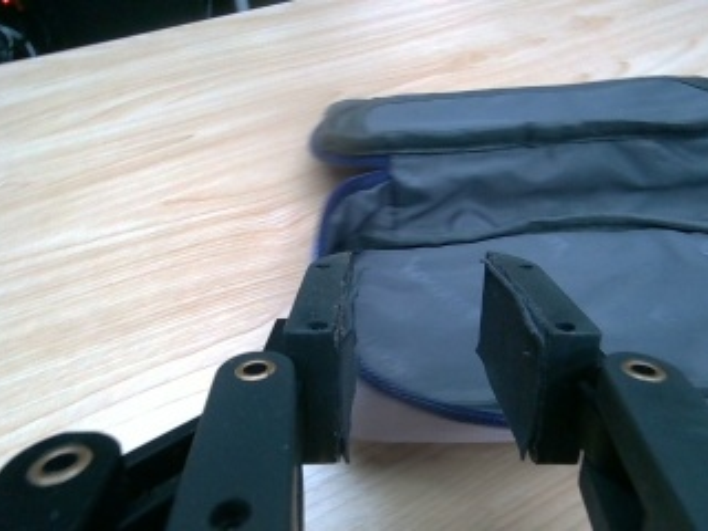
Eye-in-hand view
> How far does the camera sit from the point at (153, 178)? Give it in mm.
Roughly 271 millimetres from the viewpoint.
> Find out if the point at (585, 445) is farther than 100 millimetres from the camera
no
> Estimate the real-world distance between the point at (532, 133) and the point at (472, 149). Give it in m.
I'd say 0.027 metres.
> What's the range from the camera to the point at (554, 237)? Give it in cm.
The point at (554, 237) sits about 19.4 centimetres away.
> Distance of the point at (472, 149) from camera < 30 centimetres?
yes
